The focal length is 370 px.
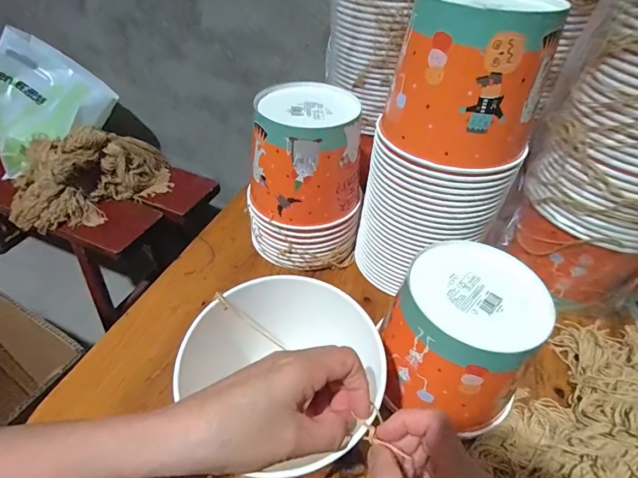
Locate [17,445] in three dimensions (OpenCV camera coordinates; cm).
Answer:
(-18.8, 12.9, 22.9)

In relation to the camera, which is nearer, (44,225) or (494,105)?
(494,105)

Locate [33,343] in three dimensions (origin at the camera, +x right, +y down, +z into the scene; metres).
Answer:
(-0.740, 0.271, 0.949)

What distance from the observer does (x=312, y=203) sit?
1.487 ft

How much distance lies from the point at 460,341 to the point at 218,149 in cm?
98.2

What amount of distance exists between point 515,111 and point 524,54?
48 mm

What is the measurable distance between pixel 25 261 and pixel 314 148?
66.86 inches

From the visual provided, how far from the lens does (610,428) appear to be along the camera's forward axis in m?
0.330

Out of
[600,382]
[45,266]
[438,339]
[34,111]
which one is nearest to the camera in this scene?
[438,339]

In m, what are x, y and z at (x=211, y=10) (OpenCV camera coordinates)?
(-0.249, -0.531, 0.852)

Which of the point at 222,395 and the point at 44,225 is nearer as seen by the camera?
the point at 222,395

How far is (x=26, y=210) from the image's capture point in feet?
2.733

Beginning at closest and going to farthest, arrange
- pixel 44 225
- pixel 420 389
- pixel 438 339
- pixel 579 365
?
pixel 438 339
pixel 420 389
pixel 579 365
pixel 44 225

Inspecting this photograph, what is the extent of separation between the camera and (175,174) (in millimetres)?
1005

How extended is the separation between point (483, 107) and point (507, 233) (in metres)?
0.226

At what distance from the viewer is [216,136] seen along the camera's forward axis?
1088mm

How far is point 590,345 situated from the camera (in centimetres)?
43.3

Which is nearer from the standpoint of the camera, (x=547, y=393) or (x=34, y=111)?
(x=547, y=393)

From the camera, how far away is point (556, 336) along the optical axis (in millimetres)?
464

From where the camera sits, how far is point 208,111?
1054 mm

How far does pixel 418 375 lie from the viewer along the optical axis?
346mm

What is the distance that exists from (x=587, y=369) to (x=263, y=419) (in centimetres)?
40.6

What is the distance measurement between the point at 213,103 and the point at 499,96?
2.902 feet
